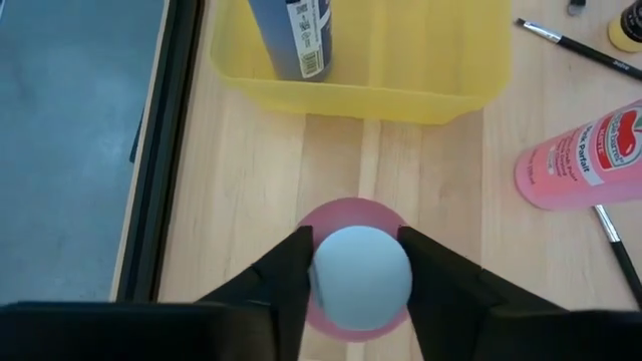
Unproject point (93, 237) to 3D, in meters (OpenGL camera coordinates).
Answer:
(-0.806, -0.186, -1.125)

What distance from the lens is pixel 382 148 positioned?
0.841ft

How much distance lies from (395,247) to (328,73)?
207 mm

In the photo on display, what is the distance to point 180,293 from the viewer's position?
0.805ft

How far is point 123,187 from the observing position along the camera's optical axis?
115.1 cm

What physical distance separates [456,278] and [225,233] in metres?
0.21

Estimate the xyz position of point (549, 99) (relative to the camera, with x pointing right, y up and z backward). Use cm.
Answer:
(18.0, 6.7, -25.6)

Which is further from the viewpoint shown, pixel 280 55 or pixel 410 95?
pixel 280 55

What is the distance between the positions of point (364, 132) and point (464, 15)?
0.13m

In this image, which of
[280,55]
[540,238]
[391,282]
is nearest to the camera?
[391,282]

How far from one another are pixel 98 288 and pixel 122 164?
0.43 metres

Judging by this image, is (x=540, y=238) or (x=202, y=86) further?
(x=202, y=86)

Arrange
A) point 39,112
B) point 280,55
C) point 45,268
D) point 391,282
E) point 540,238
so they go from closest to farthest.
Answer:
point 391,282 → point 280,55 → point 540,238 → point 45,268 → point 39,112

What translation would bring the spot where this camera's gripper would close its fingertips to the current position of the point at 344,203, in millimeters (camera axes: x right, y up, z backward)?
(-3, 12, -8)

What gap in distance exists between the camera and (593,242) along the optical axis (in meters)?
0.24

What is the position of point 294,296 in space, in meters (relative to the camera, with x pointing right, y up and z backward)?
(-0.007, -0.025, -0.072)

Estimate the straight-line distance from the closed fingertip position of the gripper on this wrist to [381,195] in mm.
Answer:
146

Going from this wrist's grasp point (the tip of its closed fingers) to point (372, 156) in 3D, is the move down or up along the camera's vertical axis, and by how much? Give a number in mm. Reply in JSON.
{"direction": "up", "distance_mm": 40}

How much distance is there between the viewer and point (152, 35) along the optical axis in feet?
4.08

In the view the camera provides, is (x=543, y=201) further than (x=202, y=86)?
No

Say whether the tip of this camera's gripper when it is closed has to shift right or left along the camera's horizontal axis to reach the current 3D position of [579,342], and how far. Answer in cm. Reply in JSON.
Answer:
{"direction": "right", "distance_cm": 2.1}

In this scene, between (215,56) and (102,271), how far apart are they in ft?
3.93

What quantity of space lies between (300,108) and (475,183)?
146 mm

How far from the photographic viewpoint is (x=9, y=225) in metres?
1.14

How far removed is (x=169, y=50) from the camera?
0.857 ft

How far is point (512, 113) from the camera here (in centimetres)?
25.6

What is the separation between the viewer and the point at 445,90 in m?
0.26
